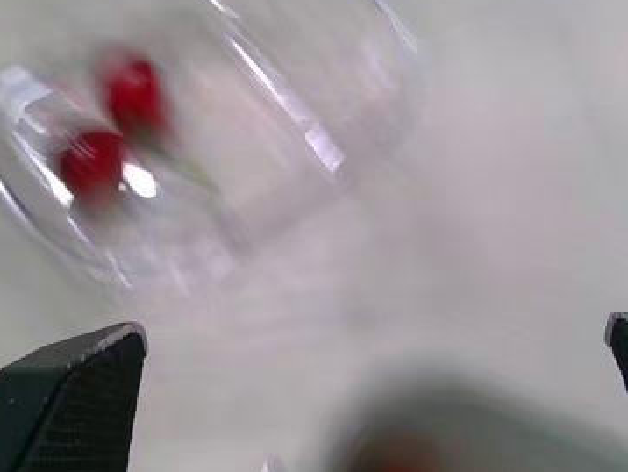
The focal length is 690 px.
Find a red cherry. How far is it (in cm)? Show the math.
Location: (92, 160)
Opposite edges: (58, 164), (121, 164)
Size in pixels = 121 − 58 = 63 px
Real size ≈ 2.4 cm
Depth = focal length × real size / size in pixels = 690 × 2.4 / 63 = 26.3 cm
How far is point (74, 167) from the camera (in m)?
0.275
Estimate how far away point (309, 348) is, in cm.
27.1
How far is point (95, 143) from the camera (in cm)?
28.0
